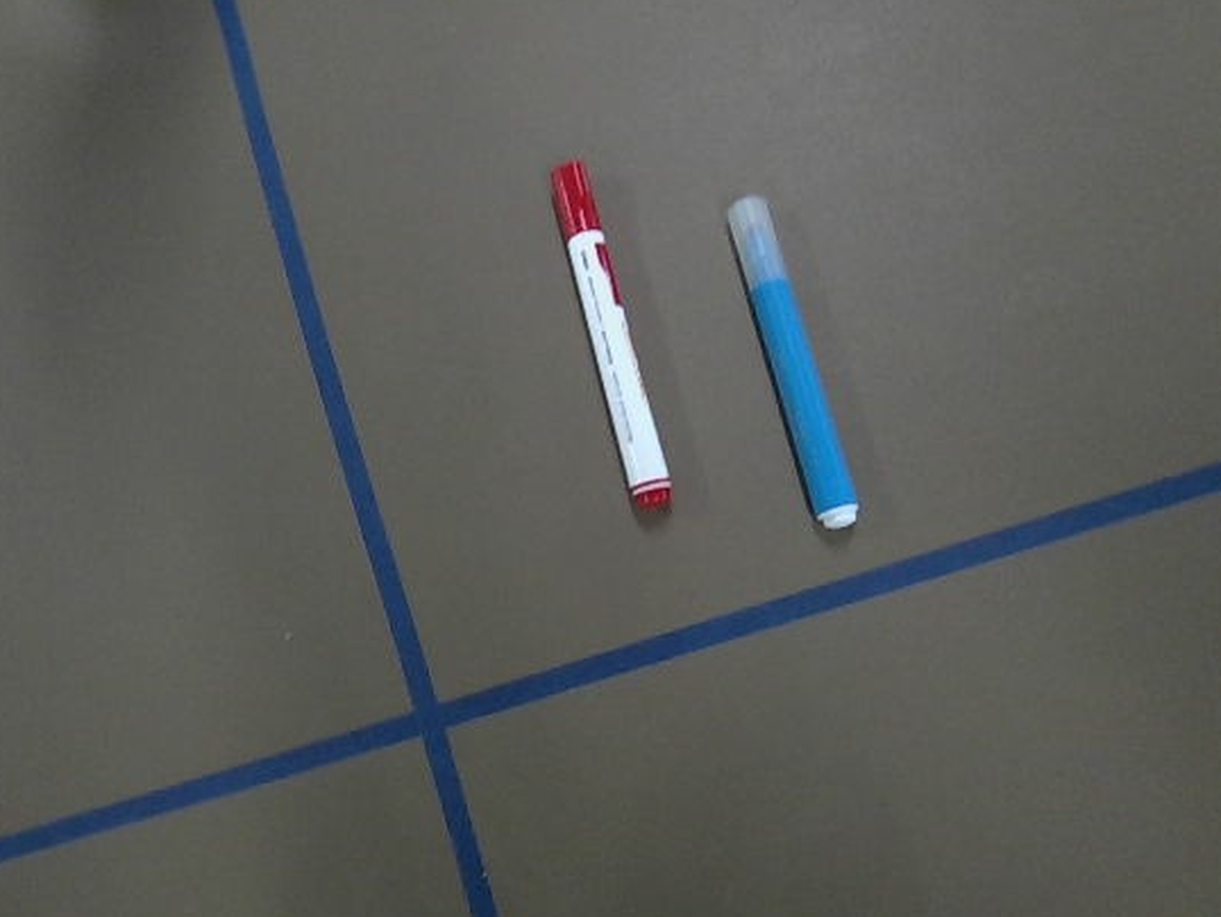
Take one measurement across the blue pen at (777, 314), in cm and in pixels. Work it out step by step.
Real size ≈ 13.4 cm
Opposite edges: (743, 198), (842, 528)
Size in pixels = sqrt((842 - 743)^2 + (528 - 198)^2) = 345 px
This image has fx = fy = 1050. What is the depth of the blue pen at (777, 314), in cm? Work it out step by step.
Distance from the camera = focal length * real size / size in pixels = 1050 * 13.4 / 345 = 40.8 cm
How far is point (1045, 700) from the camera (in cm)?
37.3
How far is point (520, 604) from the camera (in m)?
0.411
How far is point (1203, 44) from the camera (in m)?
0.393
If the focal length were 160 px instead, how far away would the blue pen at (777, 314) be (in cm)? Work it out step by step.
Distance from the camera = focal length * real size / size in pixels = 160 * 13.4 / 345 = 6.2 cm
